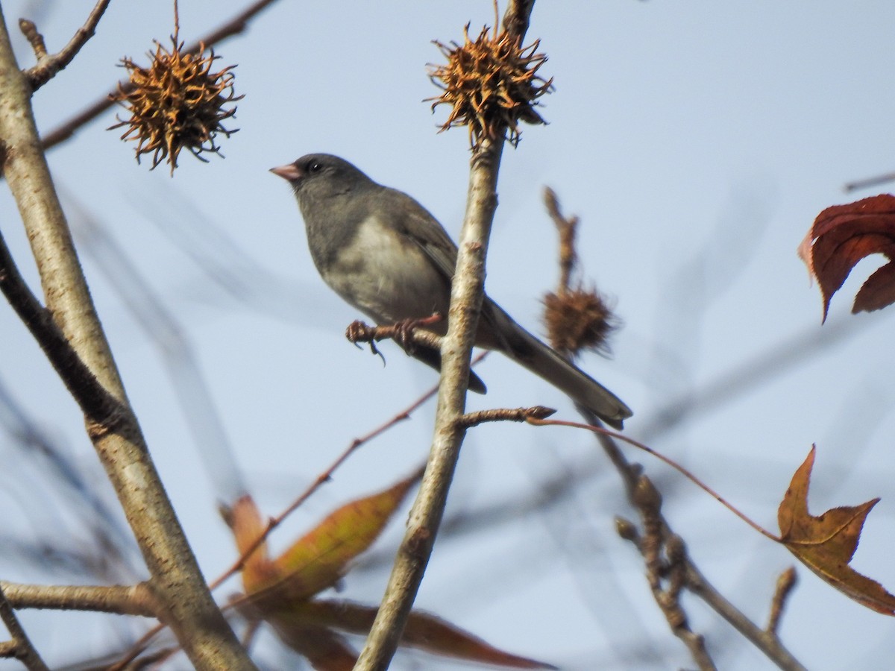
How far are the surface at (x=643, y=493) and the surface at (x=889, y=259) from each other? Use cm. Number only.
8.7
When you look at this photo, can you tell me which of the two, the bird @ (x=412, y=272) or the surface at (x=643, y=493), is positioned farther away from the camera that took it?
bird @ (x=412, y=272)
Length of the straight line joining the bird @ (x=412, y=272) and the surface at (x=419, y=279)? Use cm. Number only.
0.3
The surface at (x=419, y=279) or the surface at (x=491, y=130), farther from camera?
surface at (x=419, y=279)
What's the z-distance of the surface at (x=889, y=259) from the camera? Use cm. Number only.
26.1
